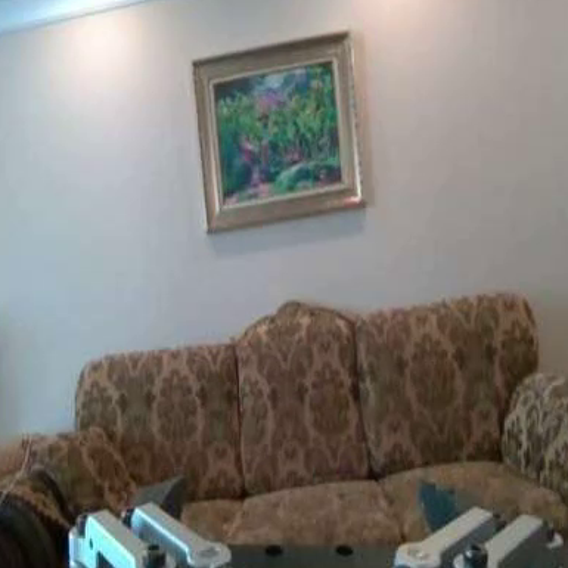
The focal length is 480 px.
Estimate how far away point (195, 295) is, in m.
2.435
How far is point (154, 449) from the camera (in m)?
2.082
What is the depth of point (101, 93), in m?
2.485
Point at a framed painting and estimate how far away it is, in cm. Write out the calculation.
Pixel: (276, 105)
Opposite edges: (201, 139), (355, 125)
Span in the image = sqrt((355 - 201)**2 + (139 - 125)**2) = 155 px
Real span ~ 77.5 cm
Distance from the camera = focal length * real span / span in the image = 480 * 77.5 / 155 = 240.0 cm
